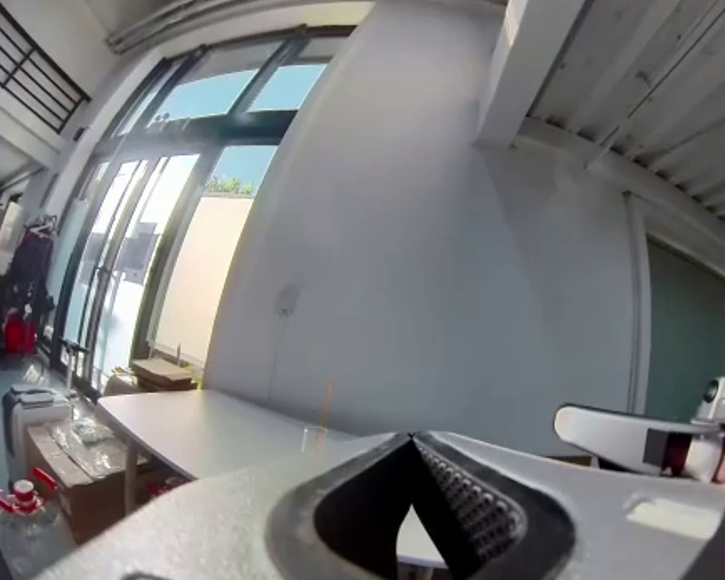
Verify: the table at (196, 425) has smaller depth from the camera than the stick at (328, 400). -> Yes
